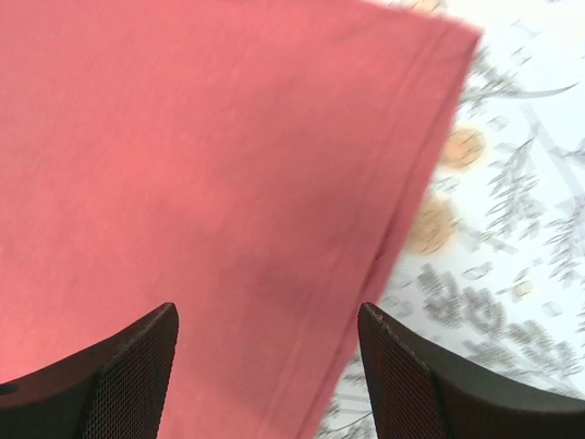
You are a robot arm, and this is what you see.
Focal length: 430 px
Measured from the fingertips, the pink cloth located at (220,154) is 10 cm away.
